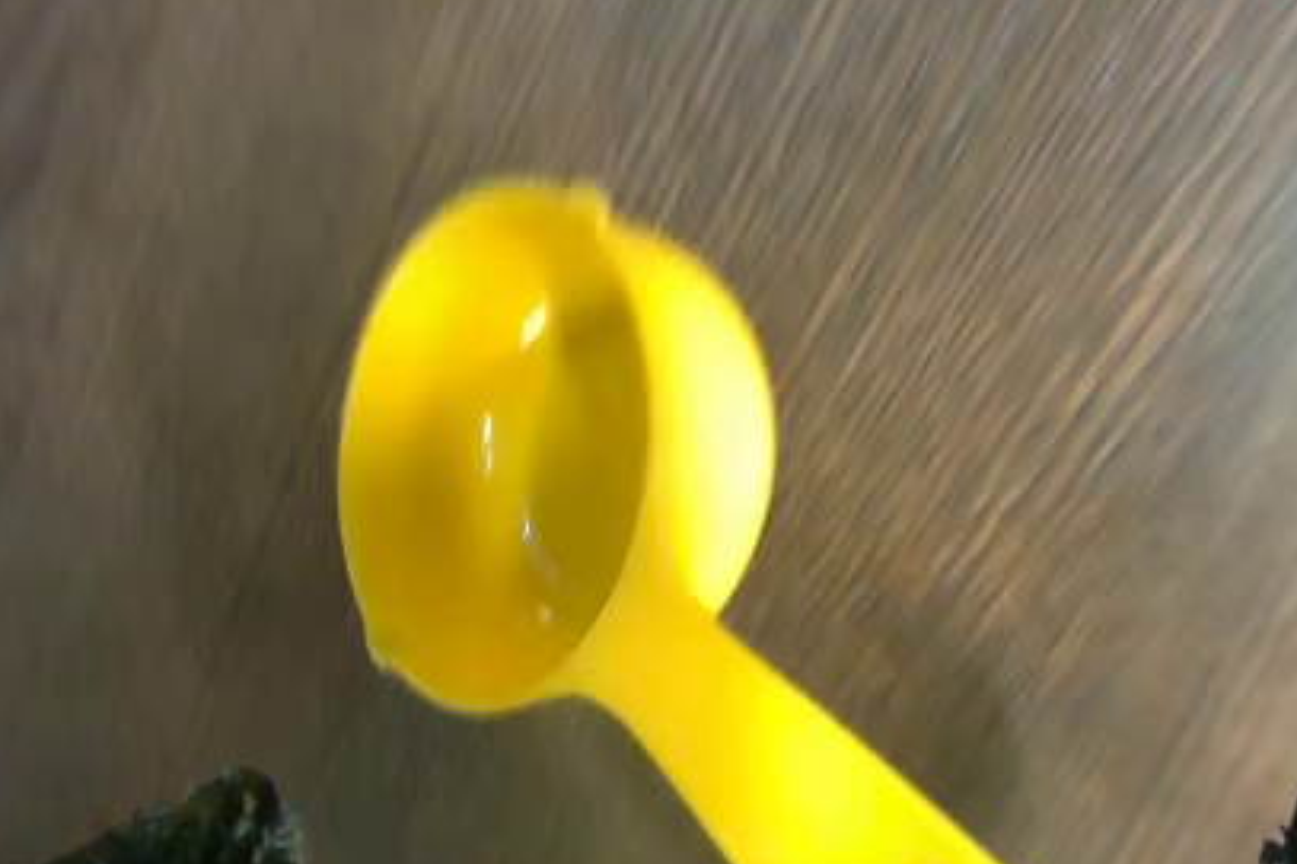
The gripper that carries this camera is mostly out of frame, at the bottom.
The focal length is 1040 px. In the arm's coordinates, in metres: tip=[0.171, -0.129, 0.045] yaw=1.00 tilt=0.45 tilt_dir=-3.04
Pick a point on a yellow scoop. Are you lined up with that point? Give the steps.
Yellow scoop: at (556, 441)
Where the gripper would land: (905, 665)
Error right in the picture ≈ -0.055 m
Error up in the picture ≈ 0.030 m
Picture right, in the arm's axes = (cos(yaw), sin(yaw)) = (cos(1.00), sin(1.00)) = (0.540, 0.841)
Picture up, in the arm's axes = (-sin(yaw), cos(yaw)) = (-0.841, 0.540)
Move = error right · picture right + error up · picture up = -0.055 · (0.540, 0.841) + 0.030 · (-0.841, 0.540) = (-0.055, -0.030) m
Goal = tip + move = (0.171, -0.129) + (-0.055, -0.030) = (0.116, -0.159) m
Distance to move = √((-0.055)² + (-0.030)²) = 0.063 m
Lined up (within 0.02 m)? 0.063 ≥ 0.02, so no
